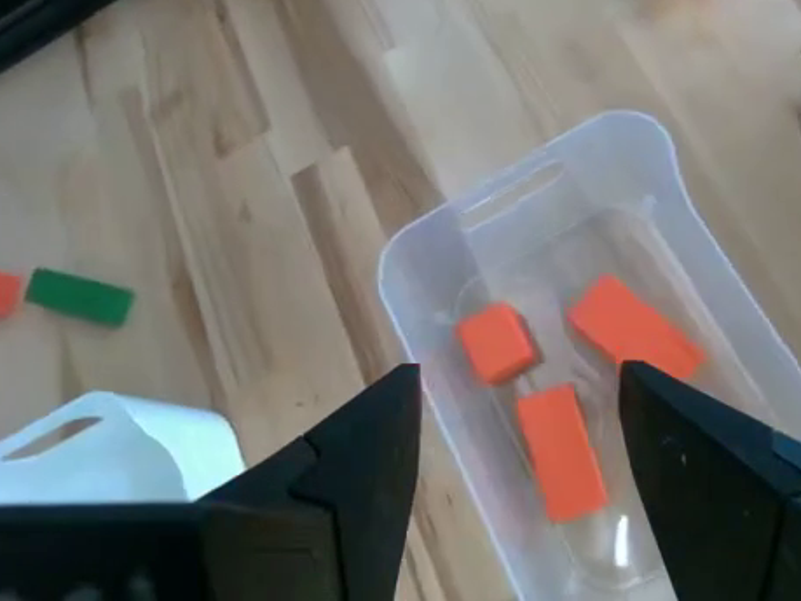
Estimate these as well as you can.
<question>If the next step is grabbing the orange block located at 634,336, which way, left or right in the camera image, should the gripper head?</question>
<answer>Right</answer>
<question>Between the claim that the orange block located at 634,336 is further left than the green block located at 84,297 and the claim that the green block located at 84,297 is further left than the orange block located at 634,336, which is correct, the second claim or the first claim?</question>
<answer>The second claim</answer>
